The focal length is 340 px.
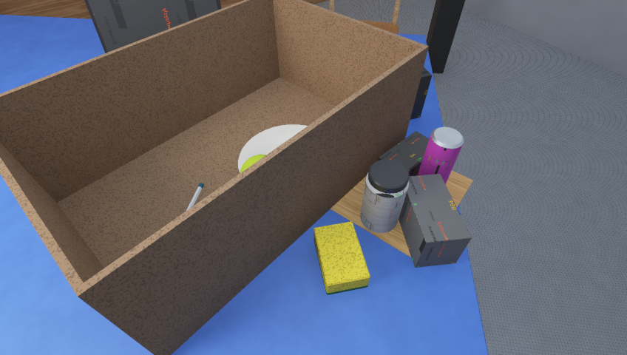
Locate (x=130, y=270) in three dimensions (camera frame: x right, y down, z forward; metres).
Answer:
(-0.177, 0.090, 0.326)

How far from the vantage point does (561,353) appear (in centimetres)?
123.3

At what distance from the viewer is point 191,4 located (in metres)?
0.912

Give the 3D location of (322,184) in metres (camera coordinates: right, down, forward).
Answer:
(0.014, 0.011, 0.548)

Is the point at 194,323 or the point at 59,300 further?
the point at 59,300

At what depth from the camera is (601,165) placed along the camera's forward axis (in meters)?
1.860

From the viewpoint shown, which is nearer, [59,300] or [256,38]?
[59,300]

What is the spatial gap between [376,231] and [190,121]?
48.9 cm

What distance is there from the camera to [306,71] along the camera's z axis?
0.833m

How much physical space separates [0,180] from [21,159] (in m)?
0.197

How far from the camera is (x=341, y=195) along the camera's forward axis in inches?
25.08

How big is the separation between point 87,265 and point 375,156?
49.5 centimetres

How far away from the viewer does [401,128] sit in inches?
27.38

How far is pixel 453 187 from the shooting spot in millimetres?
659

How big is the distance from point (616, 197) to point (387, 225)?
5.950ft

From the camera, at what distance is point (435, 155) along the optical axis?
0.567 meters

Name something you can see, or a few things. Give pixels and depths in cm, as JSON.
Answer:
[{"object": "jar", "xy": [384, 195], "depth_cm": 51.2}, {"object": "sponge", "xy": [340, 258], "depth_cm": 52.0}, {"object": "can", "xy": [441, 152], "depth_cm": 55.5}, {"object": "box", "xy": [432, 222], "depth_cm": 51.0}]

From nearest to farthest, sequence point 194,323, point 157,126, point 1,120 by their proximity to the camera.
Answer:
point 194,323, point 1,120, point 157,126
